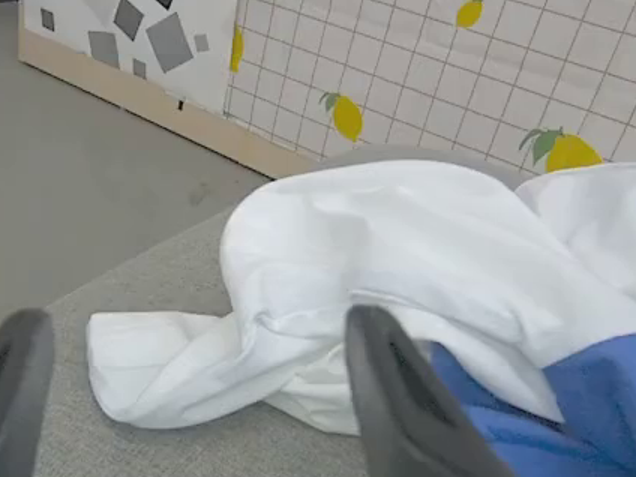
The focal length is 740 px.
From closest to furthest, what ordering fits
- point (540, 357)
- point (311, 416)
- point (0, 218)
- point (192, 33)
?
point (540, 357) → point (311, 416) → point (0, 218) → point (192, 33)

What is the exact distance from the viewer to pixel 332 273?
0.27 metres

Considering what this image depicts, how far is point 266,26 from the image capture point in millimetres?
1191

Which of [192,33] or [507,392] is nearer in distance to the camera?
[507,392]

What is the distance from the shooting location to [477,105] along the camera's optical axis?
107.3 cm

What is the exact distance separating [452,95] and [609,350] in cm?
89.9

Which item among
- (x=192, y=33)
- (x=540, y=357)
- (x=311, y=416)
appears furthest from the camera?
(x=192, y=33)

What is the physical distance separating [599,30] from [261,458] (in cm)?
85.8

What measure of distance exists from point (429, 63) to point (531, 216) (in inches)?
33.13

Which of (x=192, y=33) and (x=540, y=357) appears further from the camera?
(x=192, y=33)

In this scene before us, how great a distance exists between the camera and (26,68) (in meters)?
1.49

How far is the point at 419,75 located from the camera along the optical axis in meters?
1.10

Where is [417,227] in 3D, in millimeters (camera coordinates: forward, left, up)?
(271, -33, 4)

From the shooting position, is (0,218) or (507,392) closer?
(507,392)

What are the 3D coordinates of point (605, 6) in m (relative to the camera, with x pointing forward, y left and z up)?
(0.966, -0.330, 0.272)

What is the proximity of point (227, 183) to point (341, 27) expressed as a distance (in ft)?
0.98

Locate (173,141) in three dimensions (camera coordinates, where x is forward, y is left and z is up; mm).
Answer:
(1327, 260, 176)

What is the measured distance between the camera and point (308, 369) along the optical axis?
270 mm

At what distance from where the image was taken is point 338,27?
1.13 meters

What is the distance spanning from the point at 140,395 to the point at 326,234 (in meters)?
0.09

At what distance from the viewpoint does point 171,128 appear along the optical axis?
1.35m

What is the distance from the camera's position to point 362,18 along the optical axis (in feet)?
3.65

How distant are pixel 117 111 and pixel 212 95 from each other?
0.747ft
